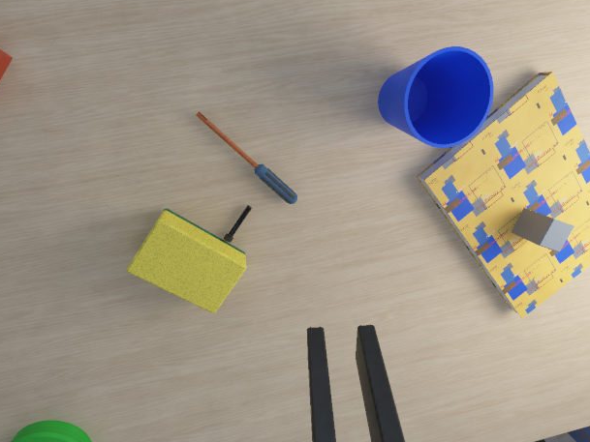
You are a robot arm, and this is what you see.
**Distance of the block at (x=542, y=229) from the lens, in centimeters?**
39.2cm

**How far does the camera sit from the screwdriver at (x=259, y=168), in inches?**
14.4in

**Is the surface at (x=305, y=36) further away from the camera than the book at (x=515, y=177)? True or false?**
False

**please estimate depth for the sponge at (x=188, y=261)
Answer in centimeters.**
35.6cm

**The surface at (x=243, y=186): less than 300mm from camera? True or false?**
False

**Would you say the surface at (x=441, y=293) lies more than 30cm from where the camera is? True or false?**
True

